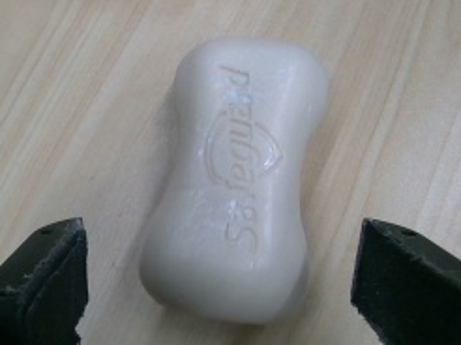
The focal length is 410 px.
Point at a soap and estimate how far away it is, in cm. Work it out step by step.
Pixel: (237, 182)
Opposite edges: (216, 320), (251, 41)
Size in the image = √((251 − 216)² + (320 − 41)²) = 281 px
Real size ≈ 8.8 cm
Distance = focal length × real size / size in the image = 410 × 8.8 / 281 = 12.8 cm
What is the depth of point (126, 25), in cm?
17.2
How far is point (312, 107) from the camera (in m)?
0.127
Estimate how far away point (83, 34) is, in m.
0.174
